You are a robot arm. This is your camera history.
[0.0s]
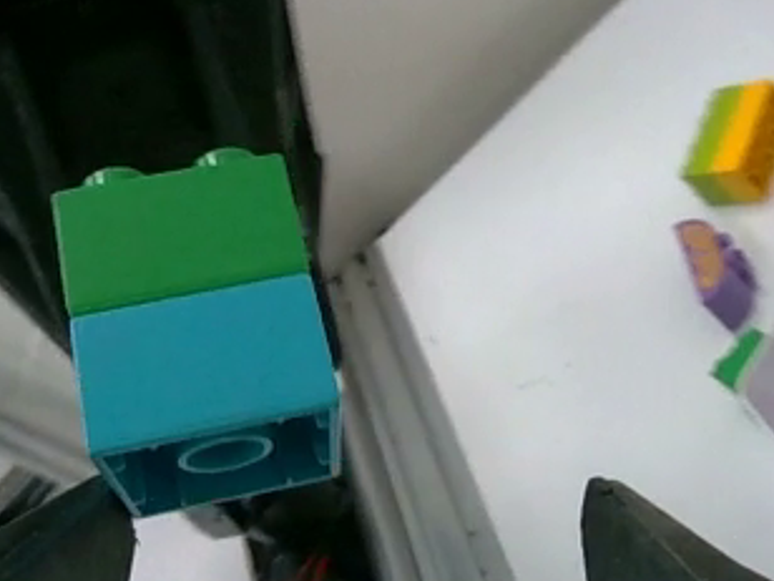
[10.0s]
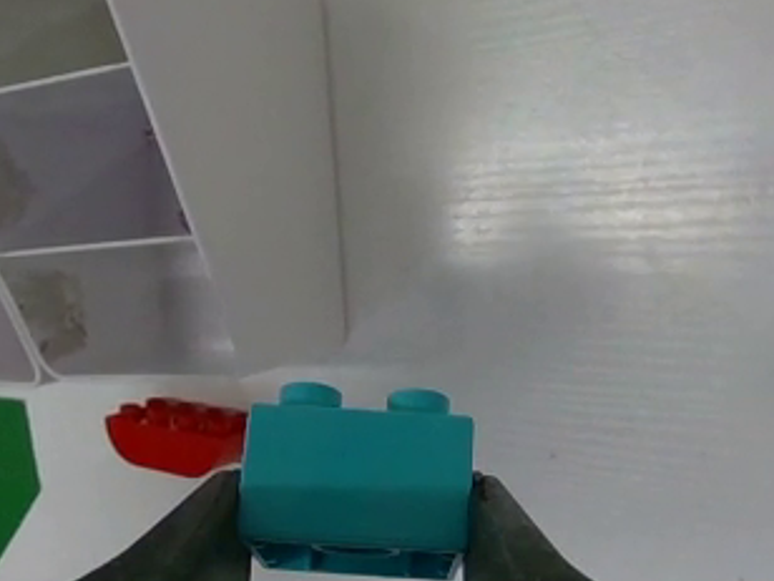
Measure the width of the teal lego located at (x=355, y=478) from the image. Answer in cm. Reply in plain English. That'd be about 3.1 cm.
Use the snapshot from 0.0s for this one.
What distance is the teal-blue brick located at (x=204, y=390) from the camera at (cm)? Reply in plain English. Close to 12.2 cm.
